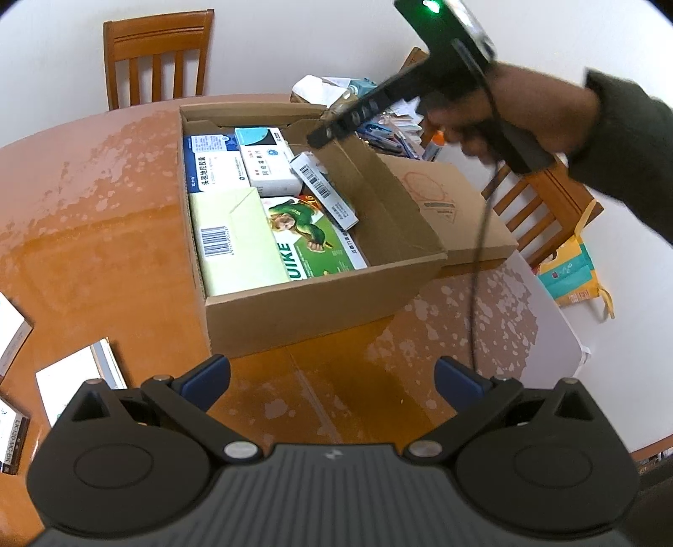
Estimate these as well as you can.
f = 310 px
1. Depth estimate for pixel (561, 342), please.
Approximately 436 millimeters.
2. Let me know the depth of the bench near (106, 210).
Roughly 315 millimeters from the viewpoint.
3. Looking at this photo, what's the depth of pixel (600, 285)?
About 775 millimeters from the camera.
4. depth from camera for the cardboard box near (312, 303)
Depth: 238 millimeters.
